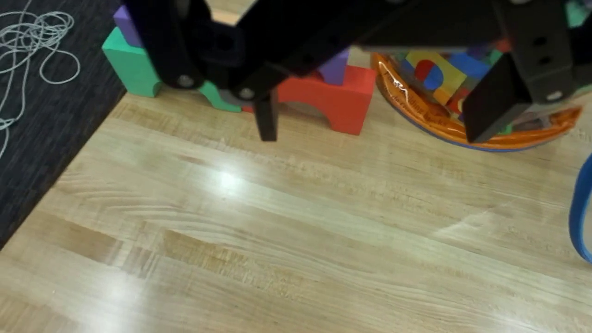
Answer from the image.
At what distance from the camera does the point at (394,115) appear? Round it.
Maybe 36 centimeters.

